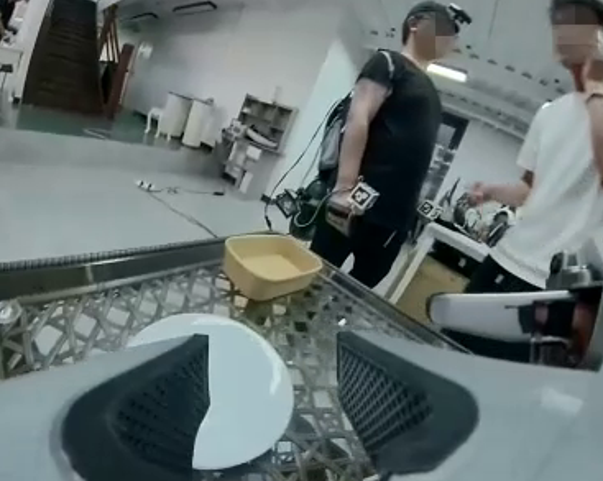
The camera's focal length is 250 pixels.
* **distance from the dish at (270,263) to the point at (79,51):** 5.62 meters
* **plate pixel:** (250,389)
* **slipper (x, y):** no slipper in view
